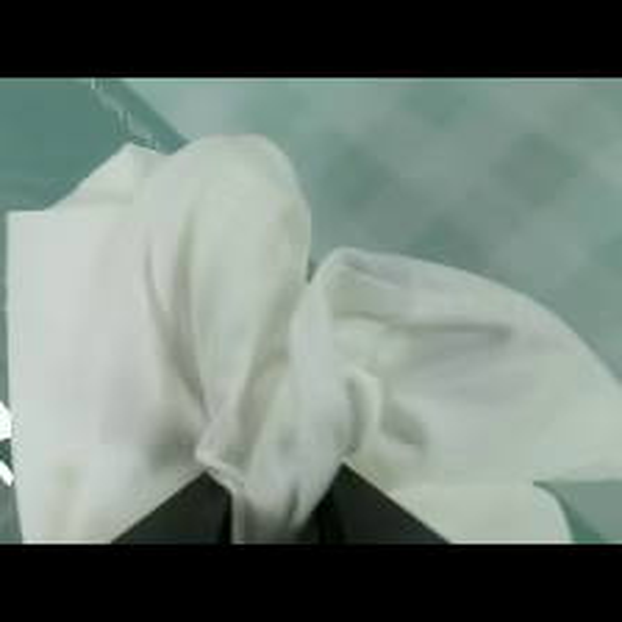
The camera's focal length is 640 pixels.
**Question:** How far away does the surface at column 556, row 167 sit from the point where this was shot?
A. 39 cm
B. 66 cm
**Answer:** A

**Question:** Which lies at a shorter distance from the camera: the surface at column 509, row 184 or the surface at column 192, row 101?
A. the surface at column 509, row 184
B. the surface at column 192, row 101
**Answer:** A

**Question:** Quick one: the surface at column 467, row 242 or the surface at column 106, row 98, which is farther out from the camera?
A. the surface at column 106, row 98
B. the surface at column 467, row 242
**Answer:** A

**Question:** Is the surface at column 340, row 165 or the surface at column 612, row 365 the nearer one?
A. the surface at column 612, row 365
B. the surface at column 340, row 165
**Answer:** A

**Question:** Distance from the surface at column 106, row 98 to the surface at column 340, row 165?
A. 40 cm
B. 20 cm
**Answer:** B

